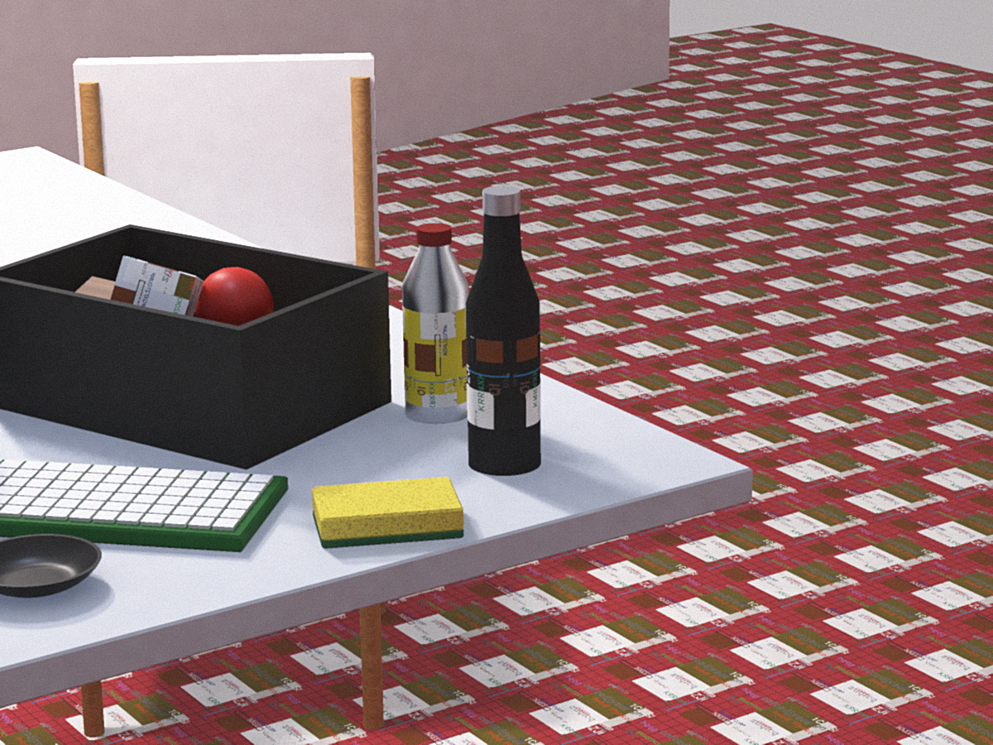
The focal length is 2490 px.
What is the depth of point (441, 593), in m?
3.832
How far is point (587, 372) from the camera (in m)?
4.830
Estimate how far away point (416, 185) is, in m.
6.238
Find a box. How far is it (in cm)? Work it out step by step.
Position in the image: (156, 287)
Edges: (116, 277), (197, 300)
Size in the image = sqrt((197 - 116)^2 + (300 - 277)^2) = 84 px
Real size: about 7.1 cm
Depth = focal length * real size / size in the image = 2490 * 7.1 / 84 = 210.5 cm
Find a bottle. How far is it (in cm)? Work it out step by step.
Position in the image: (434, 330)
Edges: (435, 223), (435, 423)
Size in the image = 423 - 223 = 200 px
Real size: about 17.3 cm
Depth = focal length * real size / size in the image = 2490 * 17.3 / 200 = 215.4 cm
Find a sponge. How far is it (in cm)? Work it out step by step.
Position in the image: (387, 512)
Edges: (314, 518), (461, 506)
Size in the image = sqrt((461 - 314)^2 + (518 - 506)^2) = 147 px
Real size: about 11.2 cm
Depth = focal length * real size / size in the image = 2490 * 11.2 / 147 = 189.7 cm
